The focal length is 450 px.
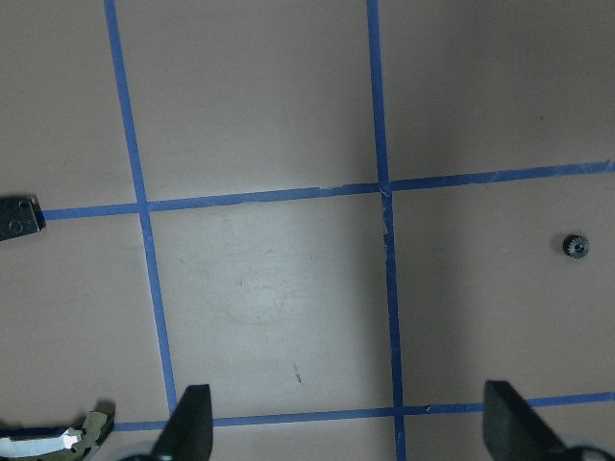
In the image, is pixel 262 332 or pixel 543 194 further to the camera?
pixel 262 332

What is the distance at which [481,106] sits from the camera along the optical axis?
411 mm

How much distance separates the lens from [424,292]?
1.510ft

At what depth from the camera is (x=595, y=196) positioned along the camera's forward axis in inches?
16.93

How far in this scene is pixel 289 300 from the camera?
466 mm

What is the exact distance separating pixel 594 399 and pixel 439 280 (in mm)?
225

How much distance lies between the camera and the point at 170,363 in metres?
0.49

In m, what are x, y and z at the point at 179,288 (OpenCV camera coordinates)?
(-0.141, 0.059, 0.467)

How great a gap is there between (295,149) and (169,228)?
15.0 centimetres

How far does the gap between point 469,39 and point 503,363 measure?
328mm

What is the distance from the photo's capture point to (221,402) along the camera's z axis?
1.628ft

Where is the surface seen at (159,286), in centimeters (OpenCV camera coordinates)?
(-16.1, 5.7, 46.7)

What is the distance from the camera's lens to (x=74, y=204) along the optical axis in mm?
448

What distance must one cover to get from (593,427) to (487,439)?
1.540 ft

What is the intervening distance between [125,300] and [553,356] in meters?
0.46

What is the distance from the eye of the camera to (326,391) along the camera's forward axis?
0.49m

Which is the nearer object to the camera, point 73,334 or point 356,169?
point 356,169

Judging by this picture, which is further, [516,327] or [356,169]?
[516,327]

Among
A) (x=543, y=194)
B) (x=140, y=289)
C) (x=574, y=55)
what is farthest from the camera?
(x=140, y=289)

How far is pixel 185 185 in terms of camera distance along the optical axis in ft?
1.44

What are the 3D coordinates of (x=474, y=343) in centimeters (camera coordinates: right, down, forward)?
(16.7, 11.8, 47.4)

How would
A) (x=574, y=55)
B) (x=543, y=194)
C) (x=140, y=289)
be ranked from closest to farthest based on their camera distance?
(x=574, y=55) < (x=543, y=194) < (x=140, y=289)

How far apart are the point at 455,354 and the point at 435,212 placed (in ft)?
0.52
